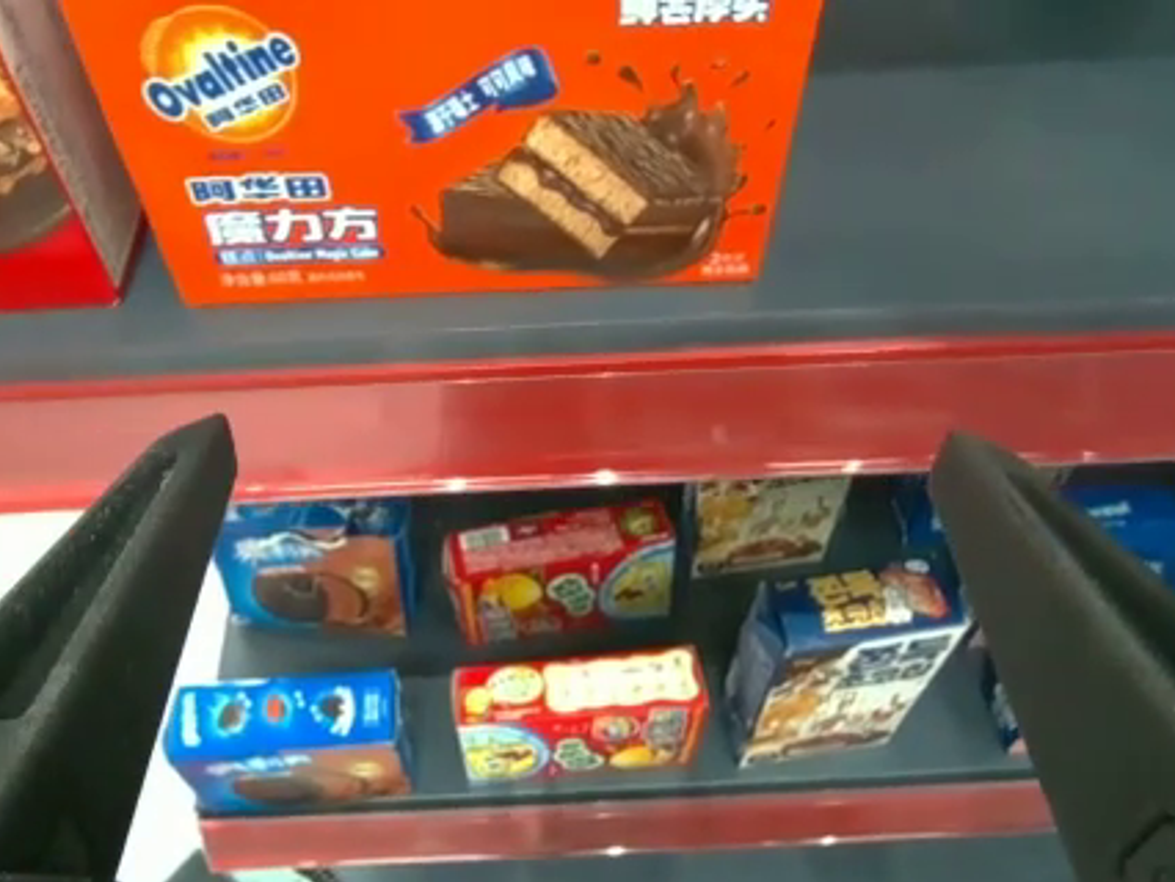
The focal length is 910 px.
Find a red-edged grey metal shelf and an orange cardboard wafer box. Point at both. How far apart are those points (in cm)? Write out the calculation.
Red-edged grey metal shelf: at (539, 414), depth ≈ 26.8 cm
Orange cardboard wafer box: at (453, 139), depth ≈ 22.9 cm
Offset across the image ≈ 7.0 cm
Depth offset = 26.8 - 22.9 = 3.9 cm
Distance = sqrt(offset across the image^2 + depth offset^2) = sqrt(7.0^2 + 3.9^2) = 8.0 cm
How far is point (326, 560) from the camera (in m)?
0.63
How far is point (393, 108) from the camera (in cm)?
22.3
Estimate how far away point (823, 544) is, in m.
0.65
